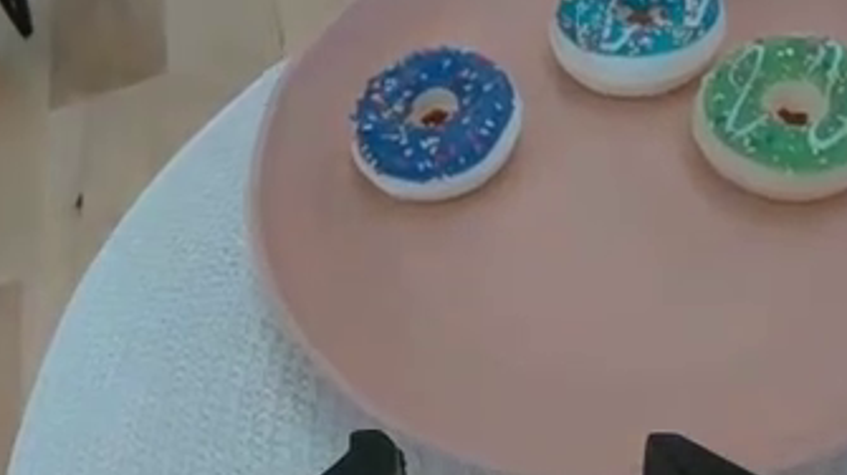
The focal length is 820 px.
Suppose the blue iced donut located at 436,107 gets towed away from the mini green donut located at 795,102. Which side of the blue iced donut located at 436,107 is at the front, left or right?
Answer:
left
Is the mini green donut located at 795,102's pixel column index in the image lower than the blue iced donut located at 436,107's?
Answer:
no
